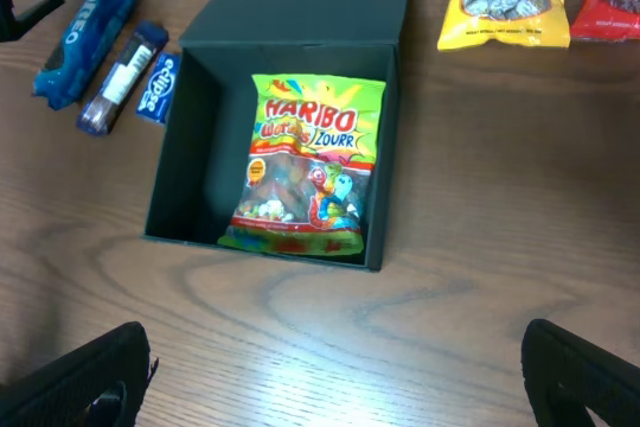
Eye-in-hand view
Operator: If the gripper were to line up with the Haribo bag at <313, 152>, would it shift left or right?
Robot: left
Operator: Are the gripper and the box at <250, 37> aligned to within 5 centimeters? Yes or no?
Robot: no
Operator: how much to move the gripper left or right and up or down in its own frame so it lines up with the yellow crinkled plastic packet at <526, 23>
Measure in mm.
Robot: right 173 millimeters and up 83 millimeters
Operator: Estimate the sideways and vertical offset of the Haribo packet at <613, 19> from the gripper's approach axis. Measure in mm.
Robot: right 239 millimeters and up 85 millimeters
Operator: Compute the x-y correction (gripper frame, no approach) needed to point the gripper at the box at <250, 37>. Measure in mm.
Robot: left 71 millimeters and up 70 millimeters
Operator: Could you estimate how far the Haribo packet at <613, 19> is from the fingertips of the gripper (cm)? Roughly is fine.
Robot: roughly 39 centimeters
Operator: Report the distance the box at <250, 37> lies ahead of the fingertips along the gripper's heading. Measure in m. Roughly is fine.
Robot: roughly 0.30 meters
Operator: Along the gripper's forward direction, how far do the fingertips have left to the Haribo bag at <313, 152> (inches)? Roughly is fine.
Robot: roughly 11 inches
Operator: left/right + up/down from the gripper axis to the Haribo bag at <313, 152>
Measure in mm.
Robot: left 18 millimeters and down 32 millimeters
